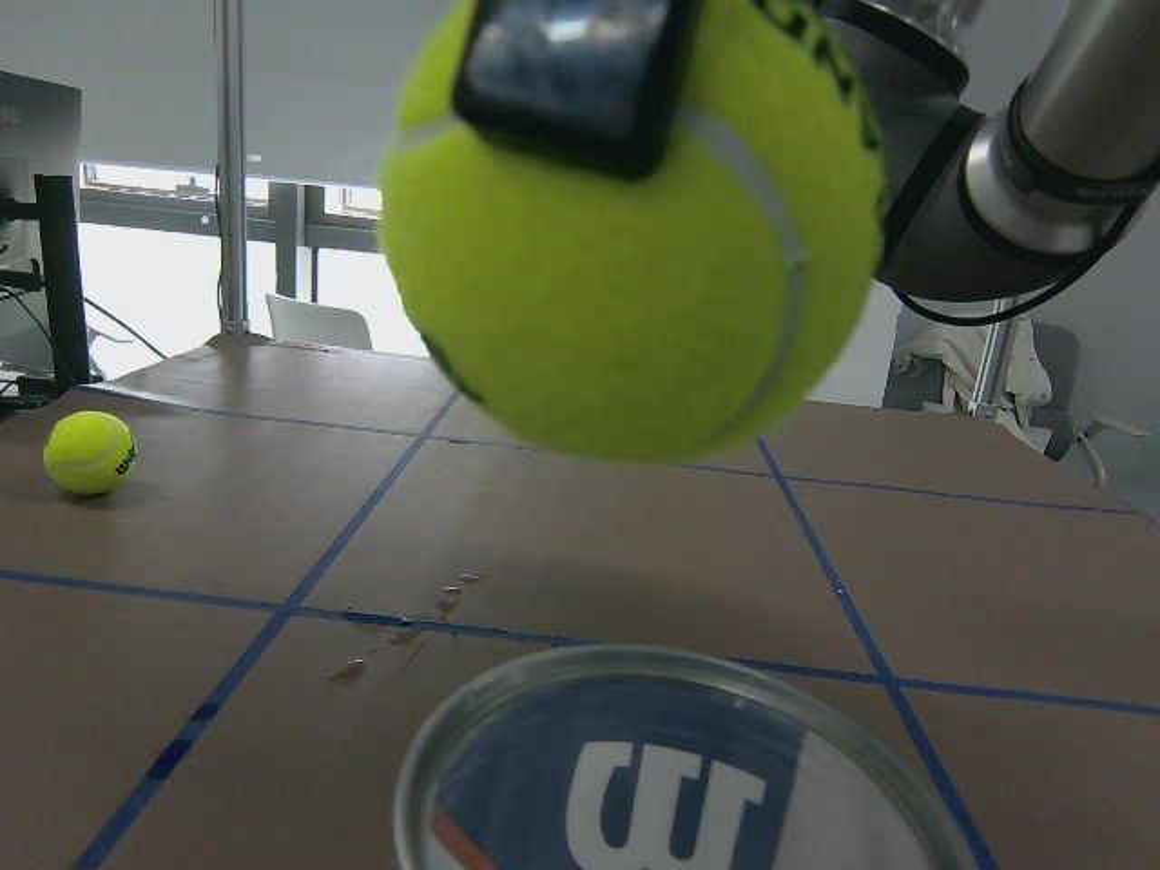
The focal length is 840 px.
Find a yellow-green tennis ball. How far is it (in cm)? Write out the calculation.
Location: (91, 448)
Endpoints: (90, 412), (90, 493)
Span in the image = 493 - 412 = 81 px
Physical span ≈ 6.7 cm
Depth = focal length · physical span / span in the image = 840 · 6.7 / 81 = 69.5 cm
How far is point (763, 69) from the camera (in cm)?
8.8
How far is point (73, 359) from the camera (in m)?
1.046
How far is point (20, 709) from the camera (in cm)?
43.5
